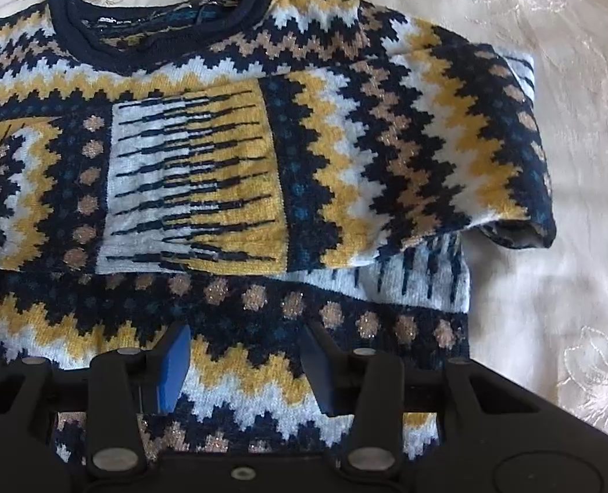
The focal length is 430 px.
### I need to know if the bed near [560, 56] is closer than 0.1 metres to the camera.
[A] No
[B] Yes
A

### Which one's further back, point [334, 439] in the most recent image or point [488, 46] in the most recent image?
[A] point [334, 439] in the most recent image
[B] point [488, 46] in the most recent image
B

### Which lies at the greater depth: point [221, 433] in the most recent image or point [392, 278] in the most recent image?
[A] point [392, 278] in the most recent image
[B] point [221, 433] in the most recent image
A

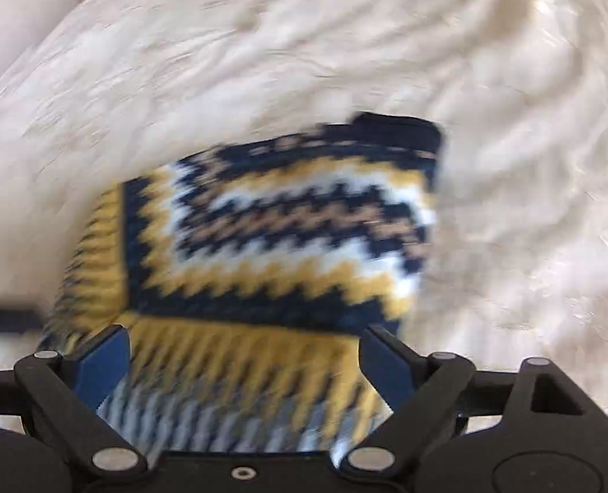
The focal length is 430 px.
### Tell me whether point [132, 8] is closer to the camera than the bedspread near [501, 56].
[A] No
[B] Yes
A

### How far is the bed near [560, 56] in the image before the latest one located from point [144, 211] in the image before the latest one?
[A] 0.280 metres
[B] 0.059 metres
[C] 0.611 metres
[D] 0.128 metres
A

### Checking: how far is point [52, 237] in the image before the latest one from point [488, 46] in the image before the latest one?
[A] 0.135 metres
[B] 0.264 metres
B

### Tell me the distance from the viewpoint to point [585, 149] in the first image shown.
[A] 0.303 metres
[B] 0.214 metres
B

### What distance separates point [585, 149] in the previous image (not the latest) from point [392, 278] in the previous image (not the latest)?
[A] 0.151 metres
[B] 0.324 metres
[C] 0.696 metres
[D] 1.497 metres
A

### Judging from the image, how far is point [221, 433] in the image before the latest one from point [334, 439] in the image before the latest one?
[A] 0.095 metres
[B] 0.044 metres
B

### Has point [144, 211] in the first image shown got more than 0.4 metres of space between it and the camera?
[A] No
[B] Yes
A

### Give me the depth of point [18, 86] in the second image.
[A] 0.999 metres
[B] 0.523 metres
B

